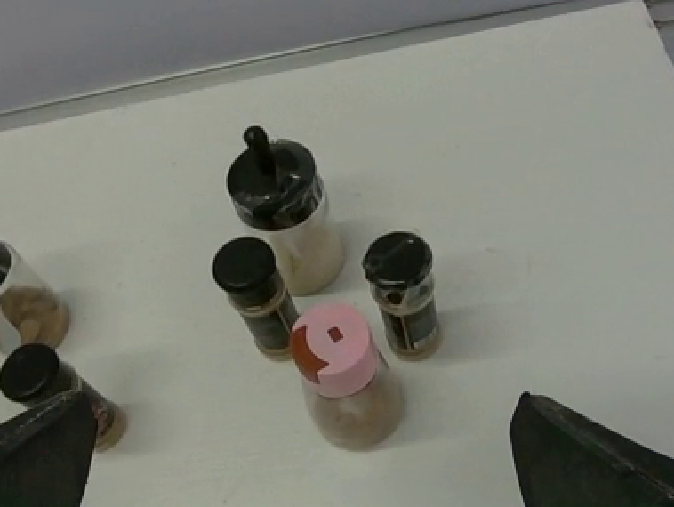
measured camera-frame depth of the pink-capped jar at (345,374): 385 millimeters
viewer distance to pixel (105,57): 705 millimeters
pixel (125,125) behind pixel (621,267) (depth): 176 millimeters
